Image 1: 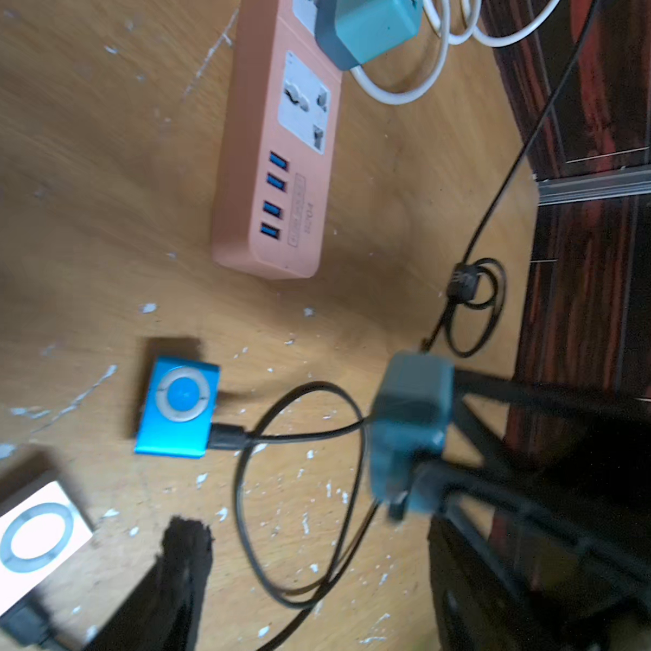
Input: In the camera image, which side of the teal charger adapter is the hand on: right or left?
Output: Left.
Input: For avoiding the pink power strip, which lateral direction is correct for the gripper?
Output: Right.
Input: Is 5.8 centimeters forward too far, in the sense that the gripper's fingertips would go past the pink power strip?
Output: No.
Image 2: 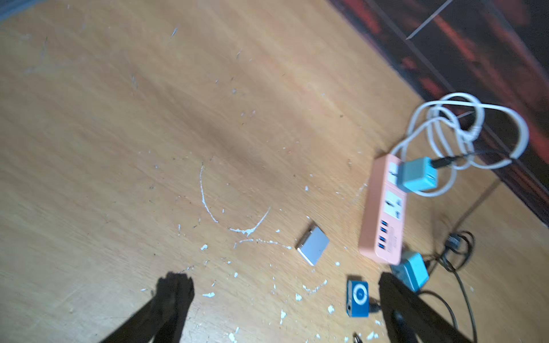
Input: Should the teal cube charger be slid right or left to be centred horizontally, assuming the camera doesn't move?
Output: Left.
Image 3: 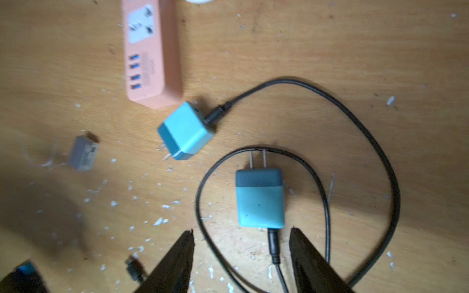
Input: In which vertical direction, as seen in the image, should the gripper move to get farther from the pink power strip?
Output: Down.
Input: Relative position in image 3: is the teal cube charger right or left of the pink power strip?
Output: Right.
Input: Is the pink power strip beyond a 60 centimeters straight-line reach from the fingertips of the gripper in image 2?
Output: No.
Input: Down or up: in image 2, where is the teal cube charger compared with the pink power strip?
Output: Up.
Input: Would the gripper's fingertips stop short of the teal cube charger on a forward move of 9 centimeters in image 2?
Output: Yes.
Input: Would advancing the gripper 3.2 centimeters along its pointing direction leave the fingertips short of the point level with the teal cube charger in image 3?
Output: Yes.
